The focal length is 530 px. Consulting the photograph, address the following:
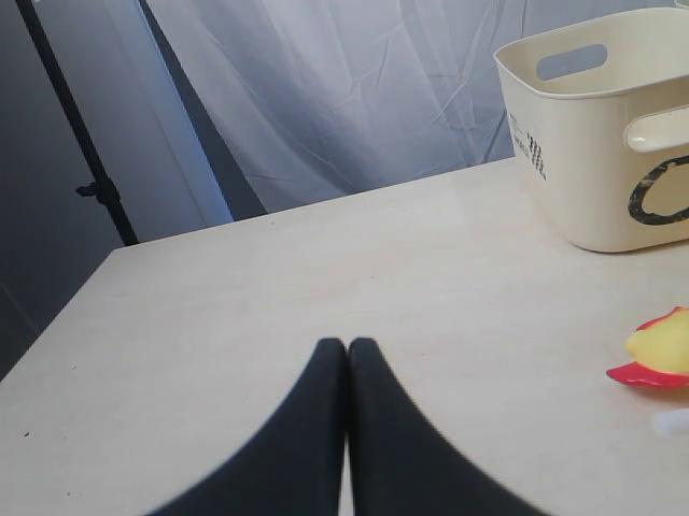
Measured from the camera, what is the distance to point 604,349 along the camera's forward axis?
0.366 meters

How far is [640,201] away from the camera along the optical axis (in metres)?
0.415

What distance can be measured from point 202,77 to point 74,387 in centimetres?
58.0

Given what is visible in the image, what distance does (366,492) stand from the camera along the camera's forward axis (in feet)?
0.215

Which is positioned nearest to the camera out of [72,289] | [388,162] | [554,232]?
[554,232]

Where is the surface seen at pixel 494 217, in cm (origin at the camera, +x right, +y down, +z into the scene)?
(15.9, -1.7, 55.9)

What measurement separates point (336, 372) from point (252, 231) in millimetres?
612

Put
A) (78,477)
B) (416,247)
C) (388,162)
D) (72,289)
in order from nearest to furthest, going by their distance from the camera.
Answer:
(78,477)
(416,247)
(388,162)
(72,289)

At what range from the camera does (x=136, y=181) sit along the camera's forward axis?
110.3cm

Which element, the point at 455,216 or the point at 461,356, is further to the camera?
the point at 455,216

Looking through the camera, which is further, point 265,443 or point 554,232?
point 554,232

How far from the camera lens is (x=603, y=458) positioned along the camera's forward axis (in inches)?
11.78

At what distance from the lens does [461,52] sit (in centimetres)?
76.0

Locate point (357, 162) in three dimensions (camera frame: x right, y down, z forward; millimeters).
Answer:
(26, -122, 908)

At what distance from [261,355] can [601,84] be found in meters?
0.470

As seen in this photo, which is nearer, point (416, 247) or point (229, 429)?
point (229, 429)

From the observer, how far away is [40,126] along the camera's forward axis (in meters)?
1.039

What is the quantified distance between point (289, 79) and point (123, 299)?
1.402ft

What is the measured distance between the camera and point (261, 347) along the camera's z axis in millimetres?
471

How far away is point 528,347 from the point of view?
386mm

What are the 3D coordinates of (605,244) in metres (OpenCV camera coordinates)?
(0.218, 0.009, 0.444)

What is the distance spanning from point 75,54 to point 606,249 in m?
0.933

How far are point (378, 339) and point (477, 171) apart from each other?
0.320 m
